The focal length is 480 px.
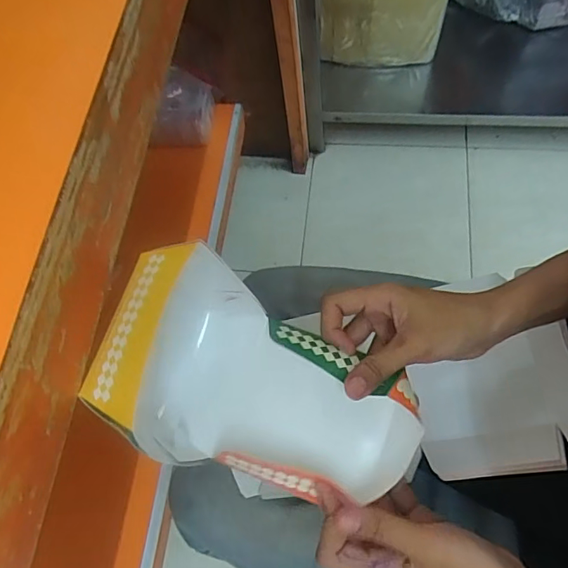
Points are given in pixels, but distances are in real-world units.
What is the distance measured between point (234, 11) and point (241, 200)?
0.410 metres

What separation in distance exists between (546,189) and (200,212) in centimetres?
82.2

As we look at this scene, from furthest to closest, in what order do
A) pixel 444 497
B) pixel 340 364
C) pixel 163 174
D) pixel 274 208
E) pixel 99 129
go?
pixel 274 208, pixel 163 174, pixel 444 497, pixel 340 364, pixel 99 129

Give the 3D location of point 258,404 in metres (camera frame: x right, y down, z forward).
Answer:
(-0.019, 0.089, 0.351)

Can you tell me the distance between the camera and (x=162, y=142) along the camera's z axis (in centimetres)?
104.7

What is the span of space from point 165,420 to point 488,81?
1193 mm

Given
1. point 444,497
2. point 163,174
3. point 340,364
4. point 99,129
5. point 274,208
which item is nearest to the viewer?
point 99,129

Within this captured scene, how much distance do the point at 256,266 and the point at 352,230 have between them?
25.2cm

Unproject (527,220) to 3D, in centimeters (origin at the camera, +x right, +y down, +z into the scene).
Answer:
(56.5, -14.8, 110.2)

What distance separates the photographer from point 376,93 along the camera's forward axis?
3.889 ft

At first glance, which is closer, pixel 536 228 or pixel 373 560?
pixel 373 560

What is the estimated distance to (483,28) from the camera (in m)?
1.121

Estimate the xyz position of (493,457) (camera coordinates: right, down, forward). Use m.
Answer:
(0.165, 0.137, 0.374)

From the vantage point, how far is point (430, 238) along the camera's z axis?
112.5 centimetres

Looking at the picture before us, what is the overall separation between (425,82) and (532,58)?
0.253 m

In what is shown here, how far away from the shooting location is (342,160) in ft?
4.022

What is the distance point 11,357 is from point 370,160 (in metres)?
1.123

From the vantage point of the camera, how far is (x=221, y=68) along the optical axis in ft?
3.306

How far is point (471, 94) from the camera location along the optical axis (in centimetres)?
119.9

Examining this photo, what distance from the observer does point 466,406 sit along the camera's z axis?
43.6 cm

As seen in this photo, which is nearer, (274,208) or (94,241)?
(94,241)

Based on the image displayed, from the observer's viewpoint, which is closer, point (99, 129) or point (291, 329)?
point (99, 129)

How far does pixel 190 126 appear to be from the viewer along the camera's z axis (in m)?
1.038
